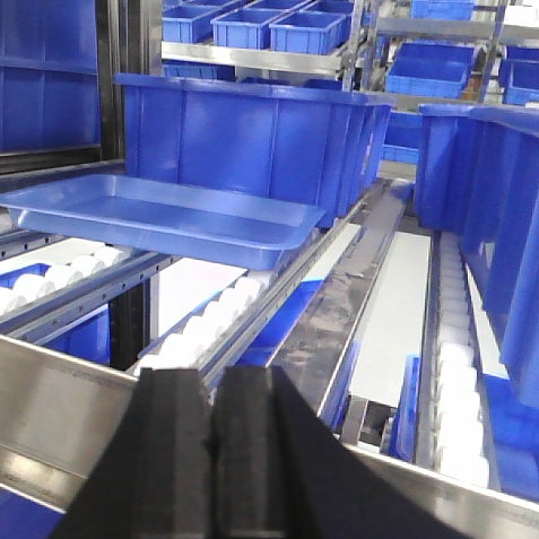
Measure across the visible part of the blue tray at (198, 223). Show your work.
Physical size ≈ 32.4 cm
Opposite edges: (8, 192), (305, 241)
Size in the image = √((305 - 8)² + (241 - 192)²) = 301 px
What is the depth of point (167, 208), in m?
0.737
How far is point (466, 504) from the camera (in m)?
0.242
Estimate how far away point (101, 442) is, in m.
0.303
